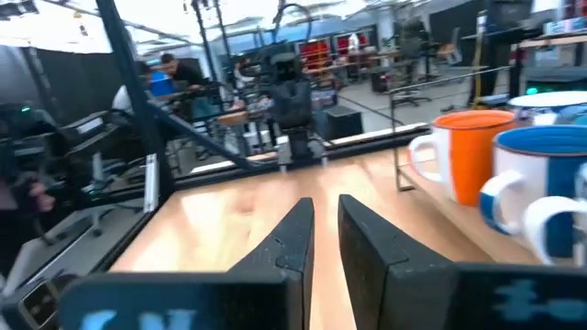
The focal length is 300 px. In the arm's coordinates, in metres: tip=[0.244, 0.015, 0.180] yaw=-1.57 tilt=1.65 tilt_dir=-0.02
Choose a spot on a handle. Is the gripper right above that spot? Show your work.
Handle: pixel (510, 178)
Spot straight below the gripper: below the picture
Error right in the picture ≈ 0.166 m
Error up in the picture ≈ 0.140 m
Picture right, in the arm's axes = (cos(yaw), sin(yaw)) = (cos(-1.57), sin(-1.57)) = (0.001, -1.000)
Picture up, in the arm's axes = (-sin(yaw), cos(yaw)) = (1.000, 0.001)
Move = error right * picture right + error up * picture up = 0.166 * (0.001, -1.000) + 0.140 * (1.000, 0.001) = (0.140, -0.166) m
Goal = tip + move = (0.244, 0.015) + (0.140, -0.166) = (0.384, -0.151) m
Length of the move = sqrt(0.140^2 + (-0.166)^2) = 0.217 m
Lined up (within 0.02 m)? 0.217 >= 0.02, so no
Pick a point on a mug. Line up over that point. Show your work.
Mug: pixel (465, 129)
Spot straight below the gripper: below the picture
Error right in the picture ≈ 0.180 m
Error up in the picture ≈ 0.233 m
Picture right, in the arm's axes = (cos(yaw), sin(yaw)) = (cos(-1.57), sin(-1.57)) = (0.001, -1.000)
Picture up, in the arm's axes = (-sin(yaw), cos(yaw)) = (1.000, 0.001)
Move = error right * picture right + error up * picture up = 0.180 * (0.001, -1.000) + 0.233 * (1.000, 0.001) = (0.233, -0.180) m
Goal = tip + move = (0.244, 0.015) + (0.233, -0.180) = (0.477, -0.165) m
Length of the move = sqrt(0.233^2 + (-0.180)^2) = 0.294 m
Lined up already (within 0.02 m)? 0.294 >= 0.02, so no
